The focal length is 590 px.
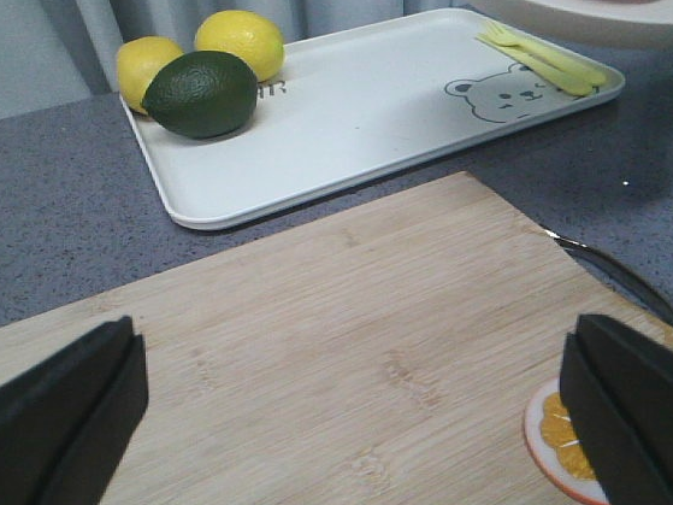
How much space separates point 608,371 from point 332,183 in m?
0.310

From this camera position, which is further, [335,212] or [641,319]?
[335,212]

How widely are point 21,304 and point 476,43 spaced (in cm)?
46.1

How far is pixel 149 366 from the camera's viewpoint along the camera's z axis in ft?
0.909

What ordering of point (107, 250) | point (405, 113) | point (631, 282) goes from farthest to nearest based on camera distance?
1. point (405, 113)
2. point (107, 250)
3. point (631, 282)

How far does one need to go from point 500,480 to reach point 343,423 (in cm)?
6.3

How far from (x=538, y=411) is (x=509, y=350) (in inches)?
1.38

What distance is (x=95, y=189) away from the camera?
43.2 centimetres

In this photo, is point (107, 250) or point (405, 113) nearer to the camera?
point (107, 250)

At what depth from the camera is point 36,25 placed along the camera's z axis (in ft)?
1.683

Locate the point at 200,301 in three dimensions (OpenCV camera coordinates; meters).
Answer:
(-0.070, 0.025, 0.308)

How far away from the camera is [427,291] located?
0.299m

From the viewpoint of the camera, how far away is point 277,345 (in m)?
0.280

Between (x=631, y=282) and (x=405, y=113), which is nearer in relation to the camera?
(x=631, y=282)

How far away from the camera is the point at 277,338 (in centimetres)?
28.4

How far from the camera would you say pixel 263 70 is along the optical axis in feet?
1.704

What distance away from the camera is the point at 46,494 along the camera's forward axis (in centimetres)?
7.4

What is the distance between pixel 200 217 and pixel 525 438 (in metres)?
0.244

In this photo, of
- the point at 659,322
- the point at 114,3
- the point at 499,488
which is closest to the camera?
the point at 499,488

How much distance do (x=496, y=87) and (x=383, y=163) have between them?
167 millimetres

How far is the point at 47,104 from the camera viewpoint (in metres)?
0.553

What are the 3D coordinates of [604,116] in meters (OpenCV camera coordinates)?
(0.206, -0.104, 0.444)

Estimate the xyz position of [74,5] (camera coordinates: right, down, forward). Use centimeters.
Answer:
(-23.8, -22.4, 53.4)
